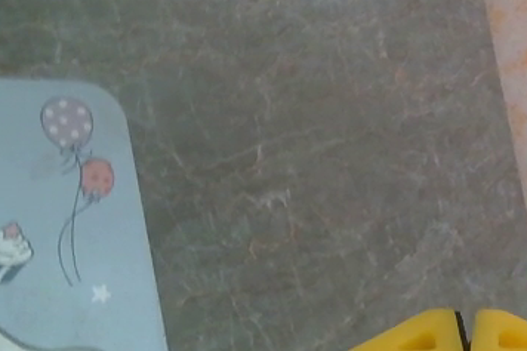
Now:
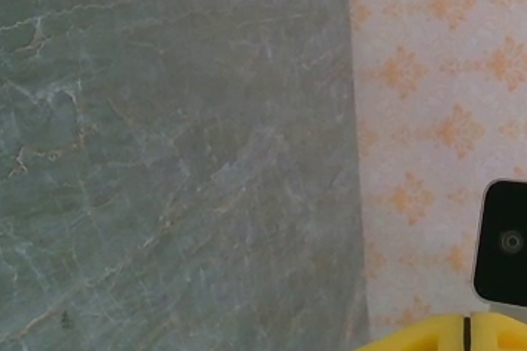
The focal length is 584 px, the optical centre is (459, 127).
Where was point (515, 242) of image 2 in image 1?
moved
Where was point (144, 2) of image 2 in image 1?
[330, 127]
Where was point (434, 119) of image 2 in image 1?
out of view
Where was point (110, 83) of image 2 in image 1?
[310, 191]
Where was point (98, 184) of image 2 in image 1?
[306, 270]
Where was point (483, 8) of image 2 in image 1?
out of view
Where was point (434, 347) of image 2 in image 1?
on the gripper
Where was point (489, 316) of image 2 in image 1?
on the gripper
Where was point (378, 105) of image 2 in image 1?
out of view
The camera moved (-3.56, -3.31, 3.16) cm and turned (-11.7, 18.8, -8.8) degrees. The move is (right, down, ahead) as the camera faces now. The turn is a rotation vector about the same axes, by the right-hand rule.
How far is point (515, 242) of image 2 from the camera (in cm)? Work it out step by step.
Same point in image 1: it moved, so can't triangulate
Depth by eye: about 19.7 cm
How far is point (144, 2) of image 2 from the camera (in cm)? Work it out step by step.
Same point in image 1: (330, 127)
Lens distortion: small
Corrected for the turn = (330, 127) rotated by (11.7, -18.8, 8.8) degrees = (110, -43)
Disparity in y = -43 - 2 = -45 px
Pixels from centre = -43 - 127 = -170 px
Depth = (focal length * move down - pixels from centre * move ahead) / disparity = (584 * (-3.31) - (-170) * 3.16) / (-45) = (-1933.04 - (-537.2)) / (-45) = -1395.84 / (-45) = 31.0 cm
